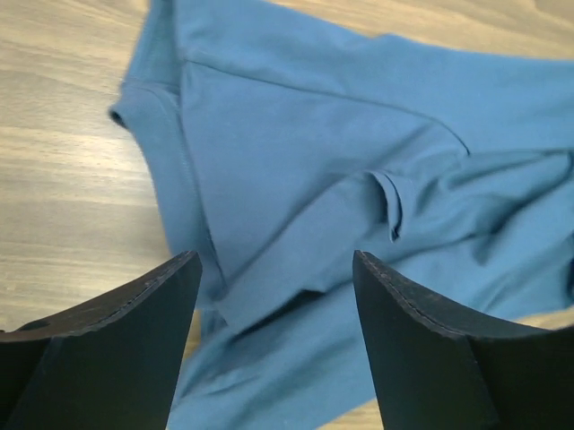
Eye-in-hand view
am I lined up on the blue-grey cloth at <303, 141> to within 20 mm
Nope
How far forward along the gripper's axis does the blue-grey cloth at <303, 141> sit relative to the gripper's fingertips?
In the pointing direction, the distance still to close between the jaws and the blue-grey cloth at <303, 141> is 12.5 cm.
